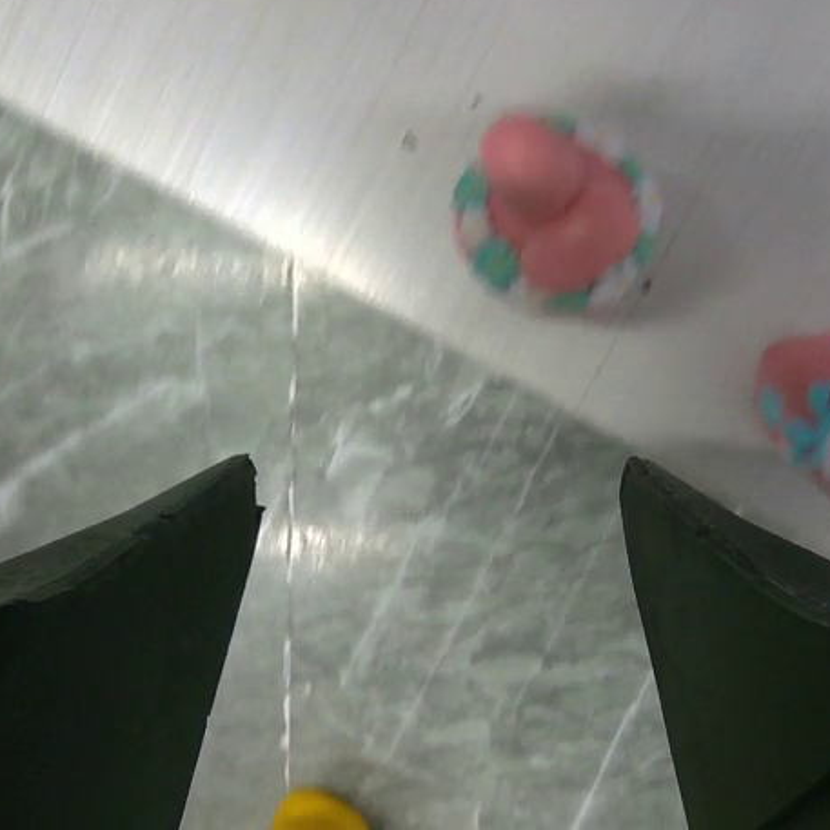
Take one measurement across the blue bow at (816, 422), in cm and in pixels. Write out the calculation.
Real size ≈ 1.4 cm
Edges: (812, 386), (821, 453)
Apparent size = √((821 − 812)² + (453 − 386)²) = 68 px
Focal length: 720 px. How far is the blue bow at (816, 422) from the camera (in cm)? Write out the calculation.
Distance = focal length × real size ÷ apparent size = 720 × 1.4 ÷ 68 = 14.8 cm
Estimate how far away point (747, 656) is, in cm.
8.2
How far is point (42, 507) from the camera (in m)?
0.275
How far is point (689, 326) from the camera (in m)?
0.195
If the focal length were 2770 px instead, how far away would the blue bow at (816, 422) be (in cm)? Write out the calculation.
Distance = focal length × real size ÷ apparent size = 2770 × 1.4 ÷ 68 = 57.0 cm
